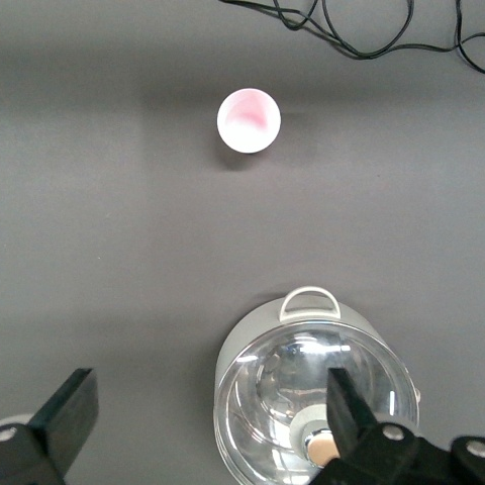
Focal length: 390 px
How wide is the pink cup at pixel [249, 120], so I know how far to open the claw? (in m)
Answer:
About 0.076 m
